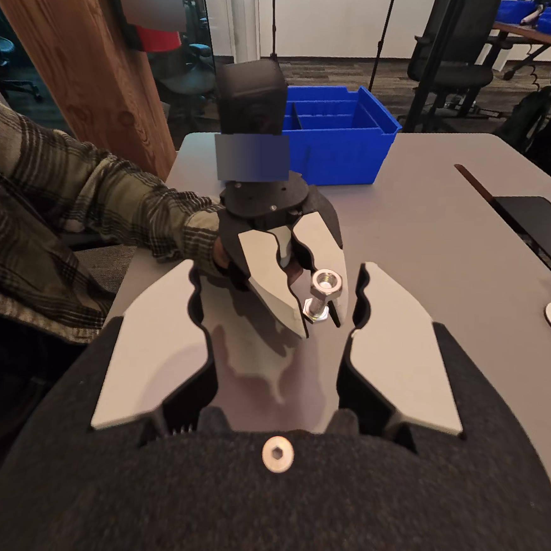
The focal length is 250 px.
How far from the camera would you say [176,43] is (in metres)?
0.561

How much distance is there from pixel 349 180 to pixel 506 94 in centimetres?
443.0

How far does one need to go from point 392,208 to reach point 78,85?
2.287ft

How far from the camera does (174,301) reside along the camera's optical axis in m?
0.095

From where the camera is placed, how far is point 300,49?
398.9 centimetres

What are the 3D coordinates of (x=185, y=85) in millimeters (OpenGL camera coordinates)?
(-673, 1440, -1961)

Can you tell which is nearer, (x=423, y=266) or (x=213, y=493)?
(x=213, y=493)

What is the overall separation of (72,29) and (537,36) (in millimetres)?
2506

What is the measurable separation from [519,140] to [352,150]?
2529 mm

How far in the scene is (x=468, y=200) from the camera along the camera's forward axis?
1.478 ft

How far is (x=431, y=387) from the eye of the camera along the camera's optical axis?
6.5 cm

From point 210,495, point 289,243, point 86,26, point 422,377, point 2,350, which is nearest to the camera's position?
point 210,495

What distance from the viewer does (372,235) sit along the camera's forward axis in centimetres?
38.9

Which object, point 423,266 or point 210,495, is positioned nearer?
point 210,495

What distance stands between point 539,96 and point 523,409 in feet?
8.921

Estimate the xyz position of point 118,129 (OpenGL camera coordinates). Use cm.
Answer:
(-37.3, 34.9, -62.1)

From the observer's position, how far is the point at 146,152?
66.4 centimetres

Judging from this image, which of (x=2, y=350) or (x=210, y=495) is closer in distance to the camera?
(x=210, y=495)

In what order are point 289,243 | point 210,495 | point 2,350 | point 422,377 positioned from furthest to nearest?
point 2,350
point 289,243
point 422,377
point 210,495

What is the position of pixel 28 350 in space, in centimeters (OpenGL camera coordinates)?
(-25.7, -7.9, -27.0)

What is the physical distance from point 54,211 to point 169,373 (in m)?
0.380

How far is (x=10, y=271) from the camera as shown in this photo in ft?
0.833

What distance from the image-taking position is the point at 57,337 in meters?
0.275
